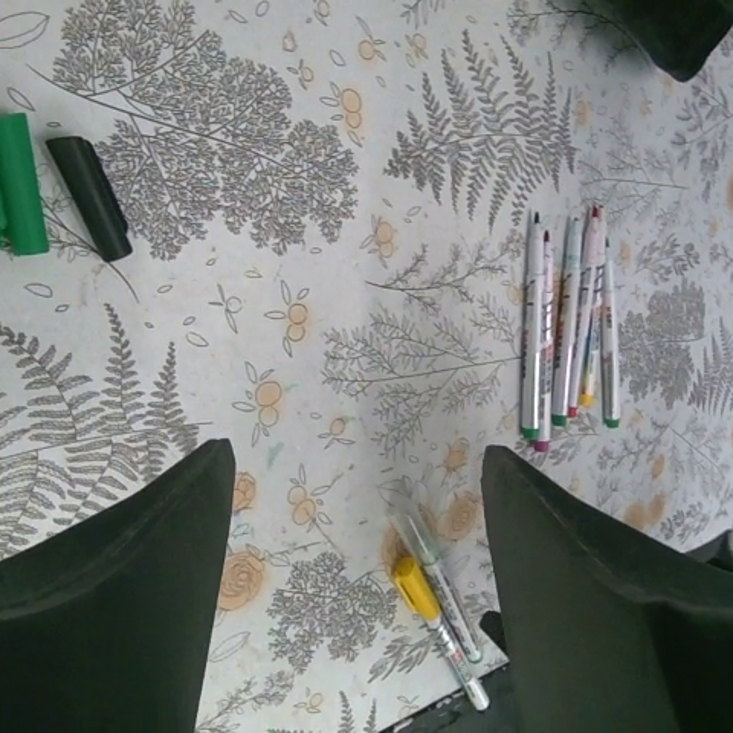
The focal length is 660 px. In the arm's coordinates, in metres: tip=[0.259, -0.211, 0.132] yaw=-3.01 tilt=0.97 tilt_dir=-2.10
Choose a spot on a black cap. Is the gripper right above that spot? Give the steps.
Black cap: pixel (74, 153)
Going straight down, the gripper lands at: (139, 382)
Offset right in the image ≈ -0.022 m
Offset up in the image ≈ 0.078 m
Image right, in the arm's axes = (cos(yaw), sin(yaw)) = (cos(-3.01), sin(-3.01)) = (-0.991, -0.131)
Image up, in the arm's axes = (-sin(yaw), cos(yaw)) = (0.131, -0.991)
Move = offset right × image right + offset up × image up = -0.022 × (-0.991, -0.131) + 0.078 × (0.131, -0.991) = (0.032, -0.074) m
Target = tip + move = (0.259, -0.211) + (0.032, -0.074) = (0.291, -0.285) m
Length of the move = √(0.032² + (-0.074)²) = 0.081 m
Lined up (within 0.02 m)? 0.081 ≥ 0.02, so no
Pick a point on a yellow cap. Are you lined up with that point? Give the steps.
Yellow cap: pixel (406, 573)
Going straight down, the gripper lands at: (139, 382)
Offset right in the image ≈ 0.133 m
Offset up in the image ≈ -0.115 m
Image right, in the arm's axes = (cos(yaw), sin(yaw)) = (cos(-3.01), sin(-3.01)) = (-0.991, -0.131)
Image up, in the arm's axes = (-sin(yaw), cos(yaw)) = (0.131, -0.991)
Move = offset right × image right + offset up × image up = 0.133 × (-0.991, -0.131) + (-0.115) × (0.131, -0.991) = (-0.147, 0.097) m
Target = tip + move = (0.259, -0.211) + (-0.147, 0.097) = (0.112, -0.114) m
Length of the move = √((-0.147)² + 0.097²) = 0.176 m
Lined up (within 0.02 m)? 0.176 ≥ 0.02, so no
